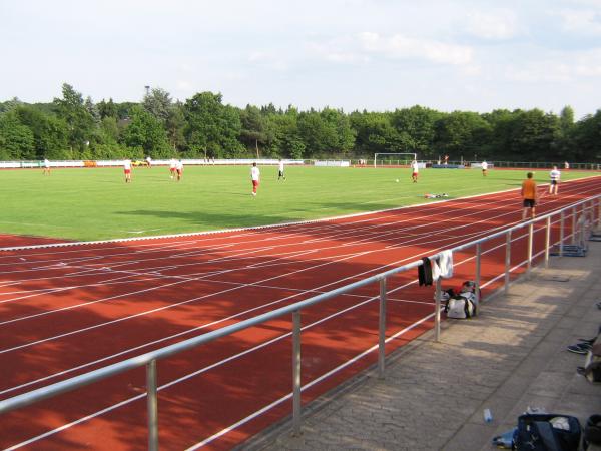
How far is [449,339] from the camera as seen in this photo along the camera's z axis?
7582mm

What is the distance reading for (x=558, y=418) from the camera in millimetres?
4699

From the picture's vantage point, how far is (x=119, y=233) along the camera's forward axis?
18.2 meters

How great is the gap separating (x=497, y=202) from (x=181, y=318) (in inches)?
924

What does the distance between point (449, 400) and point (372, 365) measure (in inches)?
44.8

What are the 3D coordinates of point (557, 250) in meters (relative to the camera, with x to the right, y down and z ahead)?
(6.23, 0.59, 14.37)

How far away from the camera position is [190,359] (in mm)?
6828

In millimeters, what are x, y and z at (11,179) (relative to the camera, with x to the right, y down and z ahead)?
(-24029, -3790, 49281)

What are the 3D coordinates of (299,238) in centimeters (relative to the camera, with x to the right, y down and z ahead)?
(-1, 36, 1691)

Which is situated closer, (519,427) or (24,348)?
(519,427)

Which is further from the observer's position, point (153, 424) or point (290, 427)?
point (290, 427)

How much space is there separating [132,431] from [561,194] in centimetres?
3567

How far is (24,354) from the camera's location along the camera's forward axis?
7.27m

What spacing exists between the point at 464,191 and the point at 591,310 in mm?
28256

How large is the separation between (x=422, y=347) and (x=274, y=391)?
2.19 metres

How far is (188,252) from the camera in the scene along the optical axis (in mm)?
14695

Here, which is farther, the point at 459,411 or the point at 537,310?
the point at 537,310

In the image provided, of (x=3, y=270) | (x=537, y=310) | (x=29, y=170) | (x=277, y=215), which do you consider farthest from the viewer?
(x=29, y=170)

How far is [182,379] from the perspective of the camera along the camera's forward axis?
20.6 feet

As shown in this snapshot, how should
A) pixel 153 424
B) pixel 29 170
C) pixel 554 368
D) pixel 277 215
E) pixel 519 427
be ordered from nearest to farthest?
pixel 153 424 < pixel 519 427 < pixel 554 368 < pixel 277 215 < pixel 29 170

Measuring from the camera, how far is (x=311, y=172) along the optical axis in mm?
68188

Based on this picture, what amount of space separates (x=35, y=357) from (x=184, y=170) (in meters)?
66.3

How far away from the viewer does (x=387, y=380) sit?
6.14m
